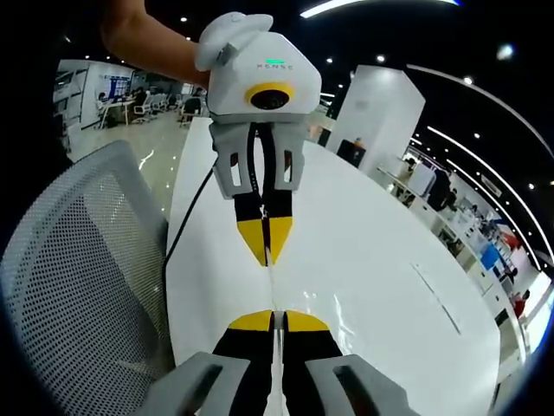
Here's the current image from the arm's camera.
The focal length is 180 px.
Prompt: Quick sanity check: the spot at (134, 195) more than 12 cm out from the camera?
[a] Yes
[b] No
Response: a

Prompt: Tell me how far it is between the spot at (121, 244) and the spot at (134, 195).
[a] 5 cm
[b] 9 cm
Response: b

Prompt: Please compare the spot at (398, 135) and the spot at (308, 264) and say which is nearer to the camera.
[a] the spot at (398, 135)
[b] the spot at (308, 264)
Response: b

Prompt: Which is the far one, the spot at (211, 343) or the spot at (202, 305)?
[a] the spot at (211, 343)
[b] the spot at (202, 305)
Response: b

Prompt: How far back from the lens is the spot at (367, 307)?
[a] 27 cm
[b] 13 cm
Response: a

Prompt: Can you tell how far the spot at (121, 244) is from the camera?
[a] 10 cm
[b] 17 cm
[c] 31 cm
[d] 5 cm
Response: b

